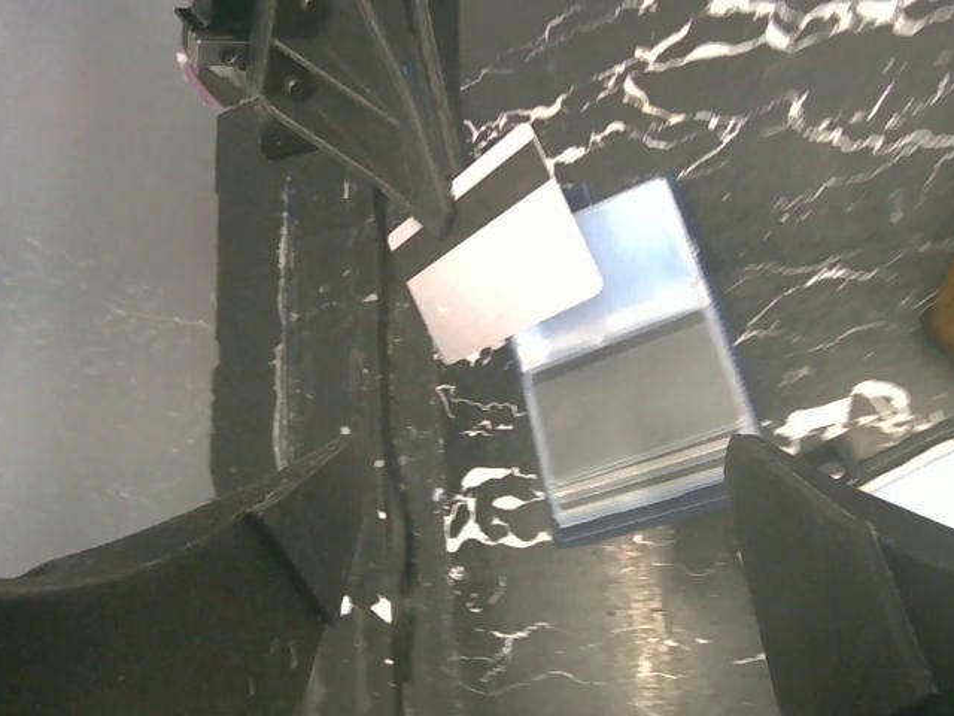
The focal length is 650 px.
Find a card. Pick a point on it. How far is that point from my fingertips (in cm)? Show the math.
Where the fingertips would meet: at (547, 447), depth ~ 14.9 cm
Card: at (500, 275), depth ~ 20.8 cm
Forward = object depth - fingertip depth = 20.8 - 14.9 = 5.9 cm
Right of the fingertips ~ -1.6 cm
Down from the fingertips ~ -4.8 cm
Straight-line distance = sqrt(forward**2 + right**2 + down**2) = sqrt(5.9**2 + (-1.6)**2 + (-4.8)**2) = 7.8 cm
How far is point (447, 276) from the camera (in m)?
0.224
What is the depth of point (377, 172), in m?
0.219
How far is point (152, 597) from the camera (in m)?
0.069
